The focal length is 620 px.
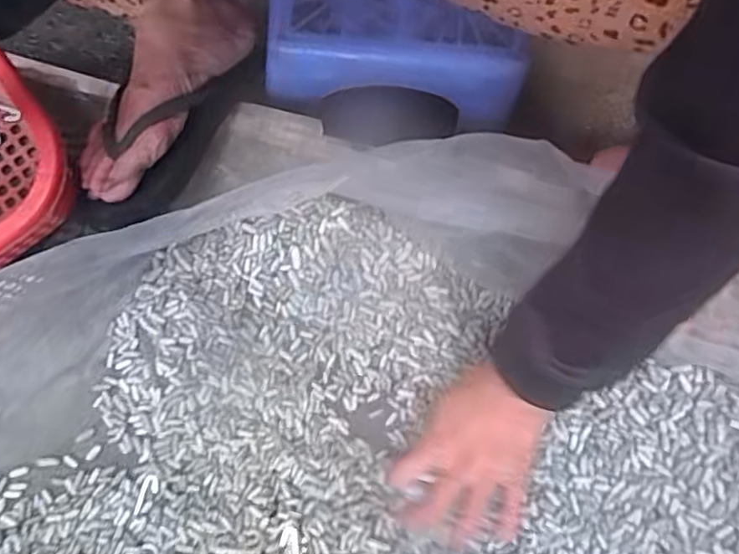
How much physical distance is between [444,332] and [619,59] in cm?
43.7

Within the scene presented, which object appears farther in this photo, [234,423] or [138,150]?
[234,423]

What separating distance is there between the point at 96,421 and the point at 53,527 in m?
0.08

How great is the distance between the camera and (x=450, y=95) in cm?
53.4

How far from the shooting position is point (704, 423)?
489 millimetres

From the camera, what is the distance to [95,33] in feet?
2.21

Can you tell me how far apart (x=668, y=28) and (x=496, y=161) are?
138mm

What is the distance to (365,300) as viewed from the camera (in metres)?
0.52

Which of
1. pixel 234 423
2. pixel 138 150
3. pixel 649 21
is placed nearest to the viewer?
pixel 649 21

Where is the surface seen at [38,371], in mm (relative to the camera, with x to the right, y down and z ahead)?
(-274, 76, 511)

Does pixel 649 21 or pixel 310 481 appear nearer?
pixel 649 21

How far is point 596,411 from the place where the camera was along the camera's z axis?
508 mm

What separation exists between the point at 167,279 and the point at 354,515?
240 millimetres

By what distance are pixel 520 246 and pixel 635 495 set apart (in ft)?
0.66

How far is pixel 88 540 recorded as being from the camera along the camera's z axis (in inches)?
19.26

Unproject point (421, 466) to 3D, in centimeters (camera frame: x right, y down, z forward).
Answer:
(3.7, 14.0, 48.7)

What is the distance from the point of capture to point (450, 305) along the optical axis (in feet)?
1.69

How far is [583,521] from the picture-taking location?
500 mm

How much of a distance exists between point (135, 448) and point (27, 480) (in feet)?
0.29

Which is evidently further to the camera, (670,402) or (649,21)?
(670,402)

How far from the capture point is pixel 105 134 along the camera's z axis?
48.7cm

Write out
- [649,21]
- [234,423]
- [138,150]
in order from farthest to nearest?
[234,423]
[138,150]
[649,21]

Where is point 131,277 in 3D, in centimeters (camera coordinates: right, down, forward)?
(-20.0, -0.1, 51.4)
